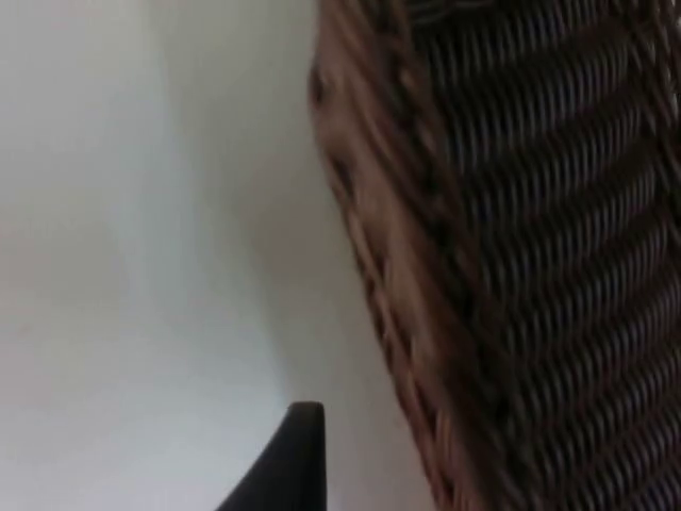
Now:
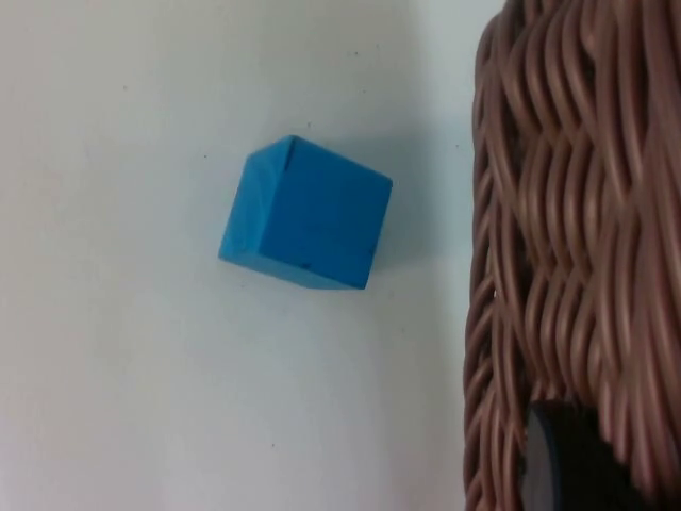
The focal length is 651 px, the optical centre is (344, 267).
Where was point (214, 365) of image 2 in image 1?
out of view
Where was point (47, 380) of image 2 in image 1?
out of view
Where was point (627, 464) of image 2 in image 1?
on the gripper
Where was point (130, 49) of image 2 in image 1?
out of view
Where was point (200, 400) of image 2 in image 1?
out of view
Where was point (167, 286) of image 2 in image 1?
out of view
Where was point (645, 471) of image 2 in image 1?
on the gripper
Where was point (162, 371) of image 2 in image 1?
out of view
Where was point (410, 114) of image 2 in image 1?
out of view
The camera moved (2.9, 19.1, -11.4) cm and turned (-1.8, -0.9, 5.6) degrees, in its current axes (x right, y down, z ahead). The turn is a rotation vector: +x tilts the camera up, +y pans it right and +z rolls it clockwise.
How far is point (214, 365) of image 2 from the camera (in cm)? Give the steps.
Same point in image 1: out of view, so can't triangulate
Depth ≈ 29.0 cm
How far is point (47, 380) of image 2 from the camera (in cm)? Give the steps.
Same point in image 1: out of view, so can't triangulate
Depth ≈ 25.7 cm
